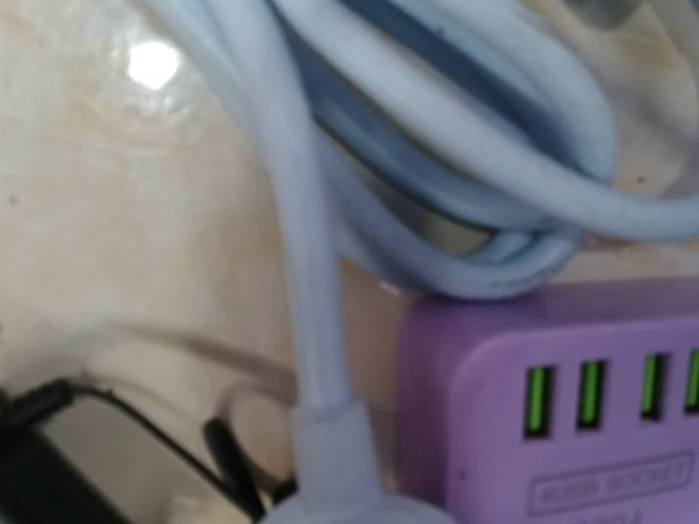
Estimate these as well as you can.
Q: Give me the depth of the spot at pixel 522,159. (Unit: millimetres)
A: 85 mm
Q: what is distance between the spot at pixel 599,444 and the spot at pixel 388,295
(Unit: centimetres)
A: 4.7 cm
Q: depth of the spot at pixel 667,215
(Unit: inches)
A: 3.6 in
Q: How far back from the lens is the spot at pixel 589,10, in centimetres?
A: 11.8 cm
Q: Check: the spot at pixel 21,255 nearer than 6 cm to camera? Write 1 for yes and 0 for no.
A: 0
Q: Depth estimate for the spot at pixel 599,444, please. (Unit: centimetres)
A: 9.7 cm
